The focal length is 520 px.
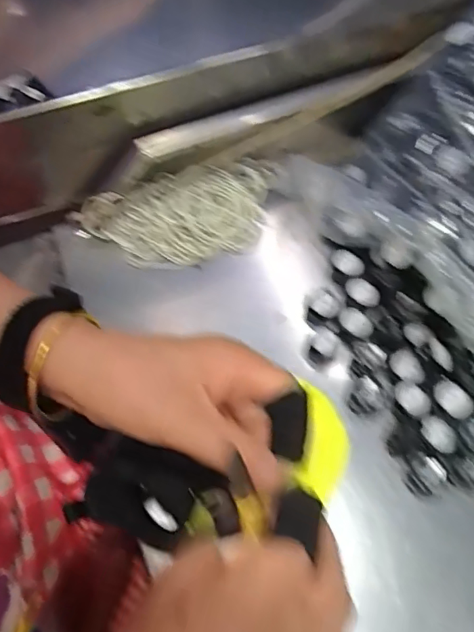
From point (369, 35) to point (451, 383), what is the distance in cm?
30.5

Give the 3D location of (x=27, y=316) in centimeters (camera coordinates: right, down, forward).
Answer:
(-12.1, 0.0, 30.0)

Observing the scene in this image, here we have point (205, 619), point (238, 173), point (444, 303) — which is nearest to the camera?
point (205, 619)

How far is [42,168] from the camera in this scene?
42.4 cm

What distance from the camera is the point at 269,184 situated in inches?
19.43

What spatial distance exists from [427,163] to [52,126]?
0.301 metres

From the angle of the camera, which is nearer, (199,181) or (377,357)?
(377,357)

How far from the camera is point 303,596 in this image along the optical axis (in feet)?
0.705

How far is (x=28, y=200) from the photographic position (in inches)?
17.47

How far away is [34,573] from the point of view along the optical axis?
34.4 cm

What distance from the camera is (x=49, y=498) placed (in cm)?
37.8

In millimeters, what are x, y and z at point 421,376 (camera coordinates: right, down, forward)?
(136, 44, 394)

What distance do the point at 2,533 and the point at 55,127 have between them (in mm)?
297

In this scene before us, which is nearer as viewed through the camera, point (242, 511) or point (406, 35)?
point (242, 511)

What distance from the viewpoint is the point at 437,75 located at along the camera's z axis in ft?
1.383

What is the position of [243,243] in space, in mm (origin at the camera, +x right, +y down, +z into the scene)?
(5, -64, 459)

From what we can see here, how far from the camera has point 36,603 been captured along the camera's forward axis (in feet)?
1.108

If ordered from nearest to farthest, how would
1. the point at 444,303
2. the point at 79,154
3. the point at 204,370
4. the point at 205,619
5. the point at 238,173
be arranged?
the point at 205,619
the point at 204,370
the point at 444,303
the point at 79,154
the point at 238,173

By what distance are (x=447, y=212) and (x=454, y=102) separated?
0.093 metres

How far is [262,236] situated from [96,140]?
0.163 m

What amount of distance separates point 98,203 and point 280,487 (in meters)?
0.301

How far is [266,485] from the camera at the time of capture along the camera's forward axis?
0.253 meters

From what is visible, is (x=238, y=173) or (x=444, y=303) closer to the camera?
(x=444, y=303)
